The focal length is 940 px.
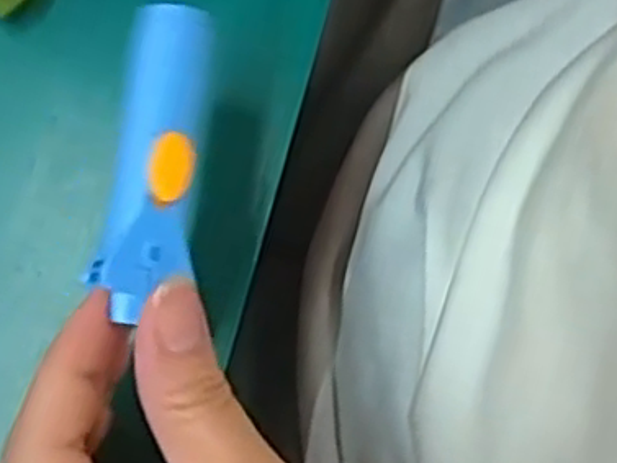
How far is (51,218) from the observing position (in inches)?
10.99

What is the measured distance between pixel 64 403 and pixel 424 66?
236 mm

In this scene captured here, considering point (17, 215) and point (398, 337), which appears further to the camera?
point (398, 337)

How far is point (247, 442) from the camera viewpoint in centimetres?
21.8

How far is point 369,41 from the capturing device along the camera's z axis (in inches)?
17.01

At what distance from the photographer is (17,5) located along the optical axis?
0.936 feet

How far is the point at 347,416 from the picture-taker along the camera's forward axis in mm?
372

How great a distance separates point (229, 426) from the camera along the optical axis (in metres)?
0.22

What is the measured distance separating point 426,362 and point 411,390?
0.040ft

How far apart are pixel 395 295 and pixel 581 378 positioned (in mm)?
100

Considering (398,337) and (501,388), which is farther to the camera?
(398,337)

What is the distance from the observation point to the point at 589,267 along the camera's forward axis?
0.28 metres

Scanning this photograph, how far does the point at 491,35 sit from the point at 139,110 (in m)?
0.17

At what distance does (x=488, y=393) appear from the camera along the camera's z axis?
311 mm

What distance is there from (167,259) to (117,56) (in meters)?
0.09

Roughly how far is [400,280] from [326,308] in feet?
0.13

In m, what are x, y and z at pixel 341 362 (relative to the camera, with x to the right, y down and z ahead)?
(0.013, 0.052, 0.378)

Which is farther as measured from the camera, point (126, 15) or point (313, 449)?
point (313, 449)

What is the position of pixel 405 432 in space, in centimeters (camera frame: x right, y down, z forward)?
(3.5, 7.3, 34.5)

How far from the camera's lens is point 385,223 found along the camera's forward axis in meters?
0.36

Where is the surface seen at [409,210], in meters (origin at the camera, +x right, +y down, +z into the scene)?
(0.039, -0.008, 0.360)
